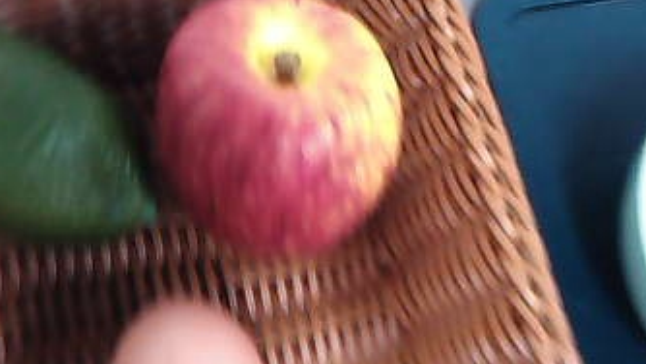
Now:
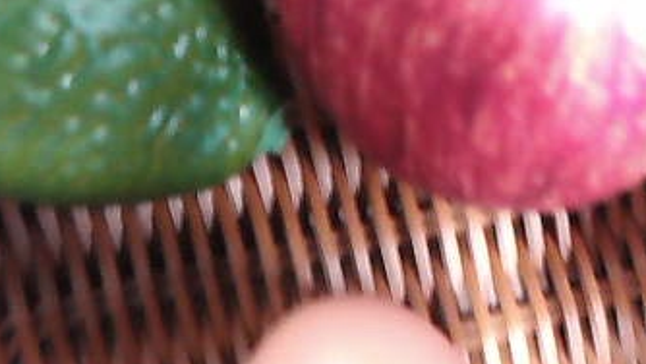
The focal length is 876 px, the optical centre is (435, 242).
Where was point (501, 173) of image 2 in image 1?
[260, 220]
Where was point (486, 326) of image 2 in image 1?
[267, 335]
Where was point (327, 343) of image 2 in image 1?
[172, 312]
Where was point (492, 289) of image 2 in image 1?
[272, 316]
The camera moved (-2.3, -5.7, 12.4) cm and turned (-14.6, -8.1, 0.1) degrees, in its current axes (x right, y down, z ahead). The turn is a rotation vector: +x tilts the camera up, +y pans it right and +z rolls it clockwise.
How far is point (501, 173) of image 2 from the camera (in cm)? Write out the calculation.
Match in image 1: (260, 220)
Lens distortion: small
Corrected for the turn = (260, 220) rotated by (14.6, 8.1, -0.1) degrees = (382, -7)
Disparity in y = -7 − 173 = -180 px
Pixels from centre = -7 − 242 = -249 px
Depth = (focal length × move down − pixels from centre × move ahead) / disparity = (876 × (-5.7) − (-249) × 12.4) / (-180) = (-4993.2 − (-3087.6)) / (-180) = -1905.6 / (-180) = 10.6 cm
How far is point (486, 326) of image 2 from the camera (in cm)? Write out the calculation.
Match in image 1: (267, 335)
Lens distortion: small
Corrected for the turn = (267, 335) rotated by (14.6, 8.1, -0.1) degrees = (393, 111)
Disparity in y = 111 − 326 = -215 px
Pixels from centre = 111 − 242 = -131 px
Depth = (focal length × move down − pixels from centre × move ahead) / disparity = (876 × (-5.7) − (-131) × 12.4) / (-215) = (-4993.2 − (-1624.4)) / (-215) = -3368.8 / (-215) = 15.7 cm
